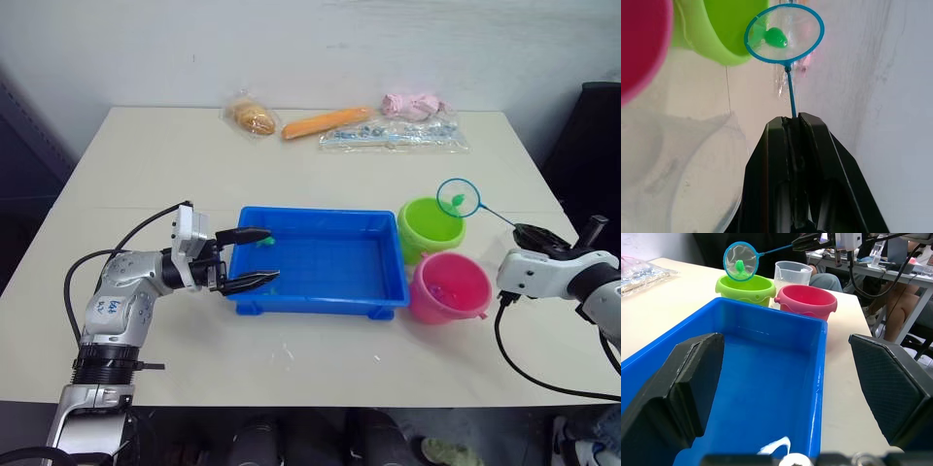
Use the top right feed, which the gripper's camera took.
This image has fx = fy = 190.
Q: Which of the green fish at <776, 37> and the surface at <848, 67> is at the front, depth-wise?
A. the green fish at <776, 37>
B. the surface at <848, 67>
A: A.
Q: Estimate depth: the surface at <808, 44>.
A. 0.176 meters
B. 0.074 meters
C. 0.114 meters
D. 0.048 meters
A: A.
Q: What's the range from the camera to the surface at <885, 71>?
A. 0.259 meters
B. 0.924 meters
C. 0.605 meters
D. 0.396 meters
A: C.
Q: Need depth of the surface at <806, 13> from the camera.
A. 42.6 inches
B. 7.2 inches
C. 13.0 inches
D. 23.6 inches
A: B.
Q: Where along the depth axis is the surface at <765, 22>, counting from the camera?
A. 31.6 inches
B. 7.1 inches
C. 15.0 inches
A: B.
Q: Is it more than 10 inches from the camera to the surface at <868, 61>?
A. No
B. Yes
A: B.
